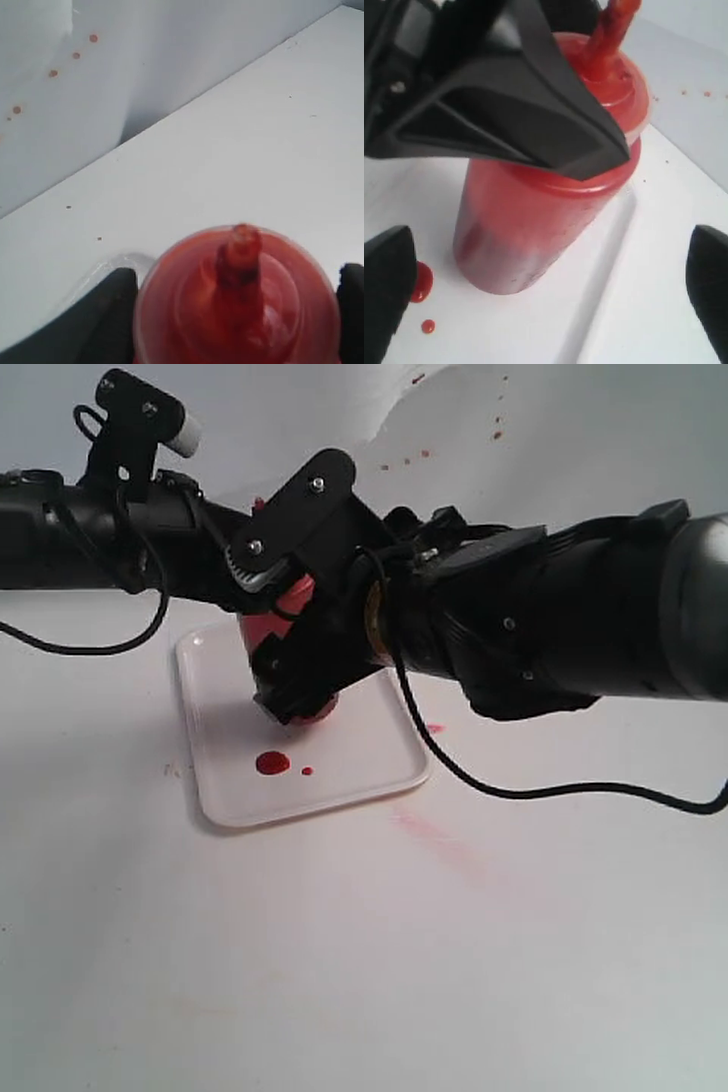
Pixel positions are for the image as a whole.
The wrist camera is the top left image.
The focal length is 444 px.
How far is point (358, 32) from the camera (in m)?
0.66
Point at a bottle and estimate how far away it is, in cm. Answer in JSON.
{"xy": [234, 335], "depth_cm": 9.3}
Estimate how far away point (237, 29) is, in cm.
54.5
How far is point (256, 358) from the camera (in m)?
0.09
